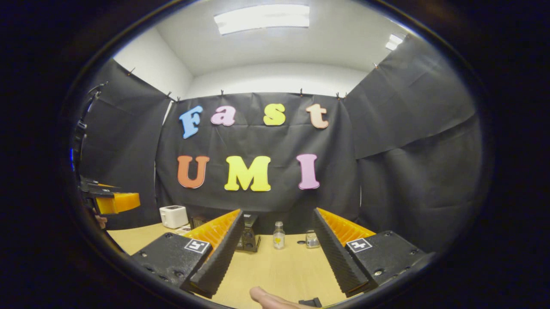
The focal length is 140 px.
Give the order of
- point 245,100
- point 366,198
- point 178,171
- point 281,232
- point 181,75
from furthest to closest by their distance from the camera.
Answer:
point 181,75 → point 245,100 → point 178,171 → point 366,198 → point 281,232

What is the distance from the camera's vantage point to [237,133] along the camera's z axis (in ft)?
3.722

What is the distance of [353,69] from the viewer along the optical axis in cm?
203.0

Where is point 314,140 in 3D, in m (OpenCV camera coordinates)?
(0.330, -0.164, 1.123)

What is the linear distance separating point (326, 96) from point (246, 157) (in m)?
1.120

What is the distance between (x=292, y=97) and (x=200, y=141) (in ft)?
3.346

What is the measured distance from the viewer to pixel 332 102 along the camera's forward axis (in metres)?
1.272

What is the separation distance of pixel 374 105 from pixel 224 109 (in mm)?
1339

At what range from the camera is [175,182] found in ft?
3.150

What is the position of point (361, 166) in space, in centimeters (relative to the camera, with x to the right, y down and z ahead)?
(70.3, 8.8, 97.1)

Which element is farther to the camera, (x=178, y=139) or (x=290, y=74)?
(x=290, y=74)

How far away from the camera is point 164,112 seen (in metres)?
1.004

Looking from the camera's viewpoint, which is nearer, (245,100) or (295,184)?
(295,184)

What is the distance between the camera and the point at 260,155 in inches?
42.84

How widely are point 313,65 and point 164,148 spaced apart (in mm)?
2764

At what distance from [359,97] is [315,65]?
1.638 m

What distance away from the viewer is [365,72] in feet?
6.649

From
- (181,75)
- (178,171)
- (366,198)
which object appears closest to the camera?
(366,198)

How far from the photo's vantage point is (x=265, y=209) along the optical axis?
3.123ft

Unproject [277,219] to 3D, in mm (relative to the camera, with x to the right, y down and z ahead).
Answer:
(13, 524, 929)

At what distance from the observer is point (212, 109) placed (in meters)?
1.189

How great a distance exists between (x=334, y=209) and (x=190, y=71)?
10.863 feet

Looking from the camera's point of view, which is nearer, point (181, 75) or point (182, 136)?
point (182, 136)
